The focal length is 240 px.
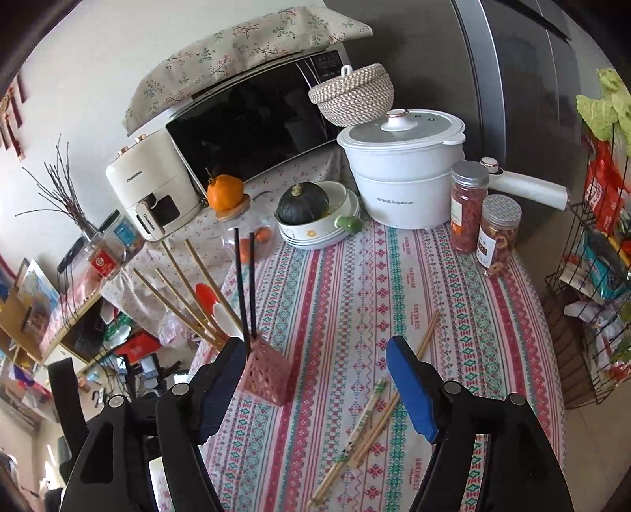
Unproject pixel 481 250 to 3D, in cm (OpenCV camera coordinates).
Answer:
(23.7, -3.8, 29.3)

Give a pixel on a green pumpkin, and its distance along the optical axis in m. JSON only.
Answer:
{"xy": [302, 203], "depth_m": 0.430}

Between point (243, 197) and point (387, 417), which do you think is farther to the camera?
point (243, 197)

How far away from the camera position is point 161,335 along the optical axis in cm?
63.3

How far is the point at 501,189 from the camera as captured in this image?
0.298 meters

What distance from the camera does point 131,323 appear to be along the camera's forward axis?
0.695m

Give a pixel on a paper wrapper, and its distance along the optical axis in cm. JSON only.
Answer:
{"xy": [364, 417], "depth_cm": 25.2}

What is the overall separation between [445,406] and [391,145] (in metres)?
0.336

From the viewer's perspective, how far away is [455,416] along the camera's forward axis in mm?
62

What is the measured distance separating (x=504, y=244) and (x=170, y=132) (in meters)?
0.663

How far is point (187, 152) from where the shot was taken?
449mm

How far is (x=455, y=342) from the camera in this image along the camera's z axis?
0.276 m

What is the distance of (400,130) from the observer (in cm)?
33.5

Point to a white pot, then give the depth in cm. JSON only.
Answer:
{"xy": [402, 177], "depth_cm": 33.4}

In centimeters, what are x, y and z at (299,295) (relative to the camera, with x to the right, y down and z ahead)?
(-3.1, 3.2, 42.1)

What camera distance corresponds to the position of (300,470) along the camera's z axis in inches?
9.05

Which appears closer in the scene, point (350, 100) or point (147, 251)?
point (350, 100)

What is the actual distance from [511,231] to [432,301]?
0.154 meters

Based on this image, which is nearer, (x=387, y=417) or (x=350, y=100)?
(x=387, y=417)

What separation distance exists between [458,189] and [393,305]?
195mm
